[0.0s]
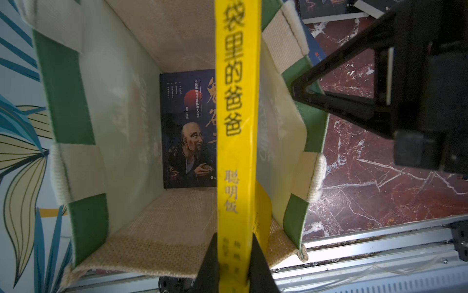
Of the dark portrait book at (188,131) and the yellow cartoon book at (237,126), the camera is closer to the yellow cartoon book.
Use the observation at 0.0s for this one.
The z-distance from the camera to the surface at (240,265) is 0.07 m.
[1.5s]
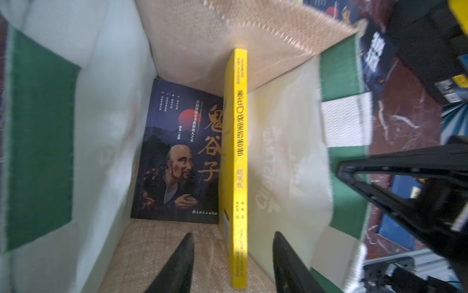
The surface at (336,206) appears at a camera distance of 0.16 m.
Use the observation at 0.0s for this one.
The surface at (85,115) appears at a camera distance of 0.15 m.
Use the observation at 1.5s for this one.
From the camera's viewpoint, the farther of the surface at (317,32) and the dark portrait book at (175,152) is the dark portrait book at (175,152).
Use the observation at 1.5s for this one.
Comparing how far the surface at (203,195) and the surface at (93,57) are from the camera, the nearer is the surface at (93,57).
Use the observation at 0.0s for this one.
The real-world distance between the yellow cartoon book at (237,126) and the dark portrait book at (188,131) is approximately 0.27 m.
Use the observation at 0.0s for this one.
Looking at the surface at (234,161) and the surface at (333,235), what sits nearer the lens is the surface at (234,161).
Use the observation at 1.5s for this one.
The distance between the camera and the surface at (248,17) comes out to 0.12 m.
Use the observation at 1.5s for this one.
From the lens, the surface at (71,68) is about 0.08 m away.
